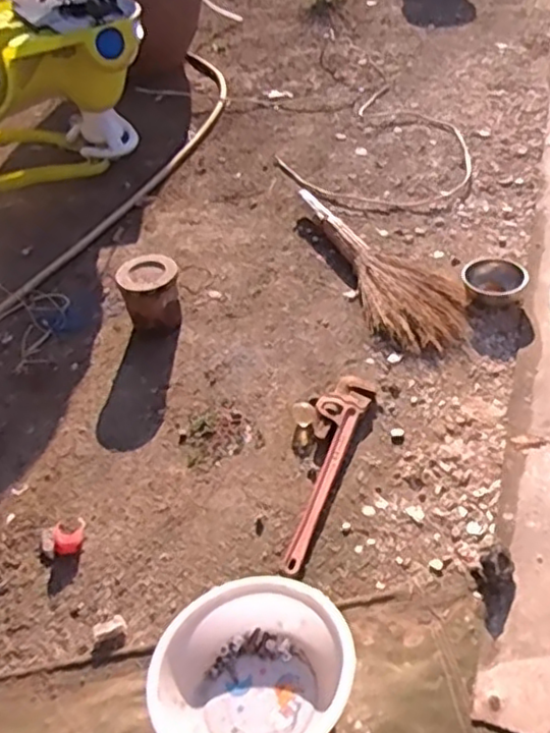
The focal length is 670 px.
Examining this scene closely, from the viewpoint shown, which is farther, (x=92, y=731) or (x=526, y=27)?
(x=526, y=27)

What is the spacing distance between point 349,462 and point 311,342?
1.037 ft

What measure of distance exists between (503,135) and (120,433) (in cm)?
133.5

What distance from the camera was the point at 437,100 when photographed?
2016 millimetres

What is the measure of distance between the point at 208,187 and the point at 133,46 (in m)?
0.394

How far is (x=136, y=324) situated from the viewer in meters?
1.447

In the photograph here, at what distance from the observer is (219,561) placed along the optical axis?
3.458 ft

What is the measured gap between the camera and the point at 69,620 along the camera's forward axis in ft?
3.335

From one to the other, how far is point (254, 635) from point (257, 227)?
1030 millimetres

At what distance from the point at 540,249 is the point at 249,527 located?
35.63 inches

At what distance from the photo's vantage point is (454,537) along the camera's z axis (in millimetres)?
1028

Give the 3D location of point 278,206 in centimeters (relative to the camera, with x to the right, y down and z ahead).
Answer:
(1.0, -42.0, 172.9)

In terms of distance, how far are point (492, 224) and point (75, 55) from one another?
1.112 metres

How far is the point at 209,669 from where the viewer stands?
0.918m

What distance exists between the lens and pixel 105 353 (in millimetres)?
1411

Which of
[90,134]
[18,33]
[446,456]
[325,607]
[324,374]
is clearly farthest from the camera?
[90,134]

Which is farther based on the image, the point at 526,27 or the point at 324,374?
the point at 526,27

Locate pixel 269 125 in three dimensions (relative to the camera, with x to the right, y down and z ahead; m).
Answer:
(-0.017, -0.740, 2.020)

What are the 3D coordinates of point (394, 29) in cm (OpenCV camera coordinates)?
(44.0, -124.2, 239.0)

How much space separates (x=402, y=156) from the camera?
1817mm

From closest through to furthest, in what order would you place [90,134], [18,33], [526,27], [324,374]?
1. [324,374]
2. [18,33]
3. [90,134]
4. [526,27]

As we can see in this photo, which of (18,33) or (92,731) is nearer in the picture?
(92,731)

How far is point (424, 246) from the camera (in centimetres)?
154.1
